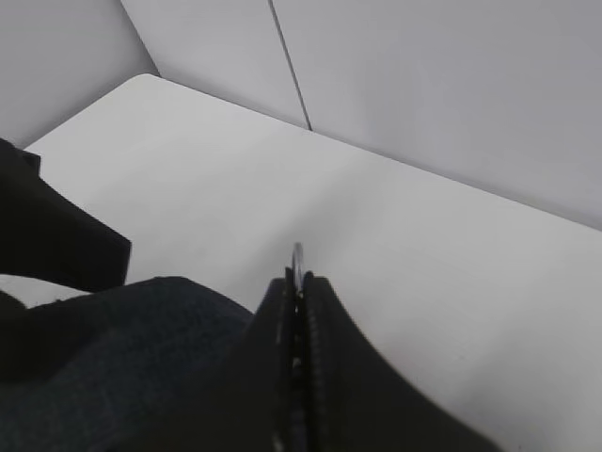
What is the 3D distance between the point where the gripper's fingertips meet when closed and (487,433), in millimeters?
205

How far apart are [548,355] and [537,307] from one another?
0.113 feet

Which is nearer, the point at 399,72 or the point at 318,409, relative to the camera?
the point at 318,409

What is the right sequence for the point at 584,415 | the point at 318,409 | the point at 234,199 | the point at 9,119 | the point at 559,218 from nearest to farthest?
the point at 318,409
the point at 584,415
the point at 559,218
the point at 234,199
the point at 9,119

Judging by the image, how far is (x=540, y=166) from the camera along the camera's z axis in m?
0.34

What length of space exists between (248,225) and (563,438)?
0.30 m

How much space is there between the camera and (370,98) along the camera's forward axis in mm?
421

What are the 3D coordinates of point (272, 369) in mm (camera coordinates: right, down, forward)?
(-5, 27, 77)

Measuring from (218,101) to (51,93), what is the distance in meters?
0.28

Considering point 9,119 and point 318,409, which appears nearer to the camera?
point 318,409

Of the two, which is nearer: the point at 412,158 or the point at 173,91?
the point at 412,158

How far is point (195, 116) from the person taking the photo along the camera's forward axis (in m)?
0.64

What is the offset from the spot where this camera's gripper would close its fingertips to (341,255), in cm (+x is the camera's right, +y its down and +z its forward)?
(3.4, 1.4, 26.8)

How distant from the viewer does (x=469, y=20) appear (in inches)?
11.71

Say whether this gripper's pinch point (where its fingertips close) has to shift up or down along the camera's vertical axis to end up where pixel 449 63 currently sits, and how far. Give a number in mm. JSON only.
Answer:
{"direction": "up", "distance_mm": 129}

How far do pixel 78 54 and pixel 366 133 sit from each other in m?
0.51

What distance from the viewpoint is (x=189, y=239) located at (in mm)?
460

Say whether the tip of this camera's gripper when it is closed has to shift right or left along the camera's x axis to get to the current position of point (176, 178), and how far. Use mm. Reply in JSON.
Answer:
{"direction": "left", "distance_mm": 148}

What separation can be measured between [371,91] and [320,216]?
121 mm

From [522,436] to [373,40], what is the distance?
0.29m

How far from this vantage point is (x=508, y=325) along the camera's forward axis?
305 millimetres

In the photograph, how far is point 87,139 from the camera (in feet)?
2.25

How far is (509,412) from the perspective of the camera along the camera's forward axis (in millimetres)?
268

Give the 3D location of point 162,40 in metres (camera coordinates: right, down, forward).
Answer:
(-0.202, -0.241, 0.667)

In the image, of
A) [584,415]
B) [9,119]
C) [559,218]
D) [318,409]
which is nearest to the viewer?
[318,409]

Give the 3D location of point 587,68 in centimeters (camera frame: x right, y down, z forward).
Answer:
(16.3, -8.1, 26.7)

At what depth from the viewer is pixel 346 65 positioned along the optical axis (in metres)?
0.41
